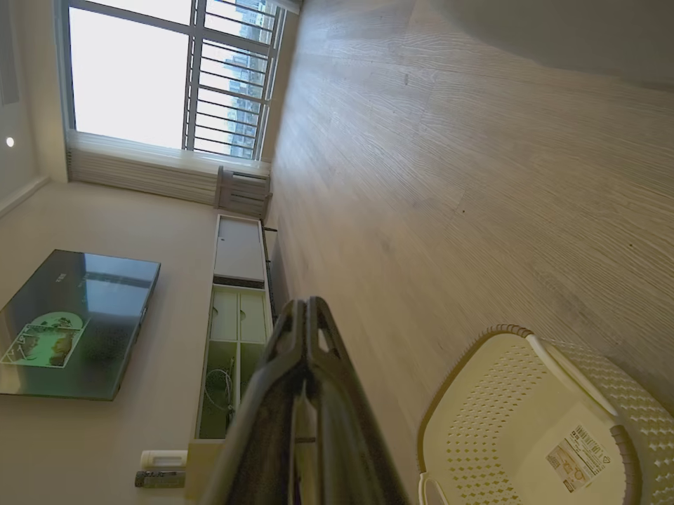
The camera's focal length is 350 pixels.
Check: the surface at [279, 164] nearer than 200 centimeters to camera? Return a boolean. False
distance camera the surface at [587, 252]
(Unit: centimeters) 51.8 centimeters.
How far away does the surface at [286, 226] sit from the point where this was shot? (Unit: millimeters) 2670 millimeters.
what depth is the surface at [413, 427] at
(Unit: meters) 0.854 meters.
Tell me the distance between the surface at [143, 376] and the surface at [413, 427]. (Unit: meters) 1.567 meters.
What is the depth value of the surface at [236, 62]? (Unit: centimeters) 382.7 centimeters.
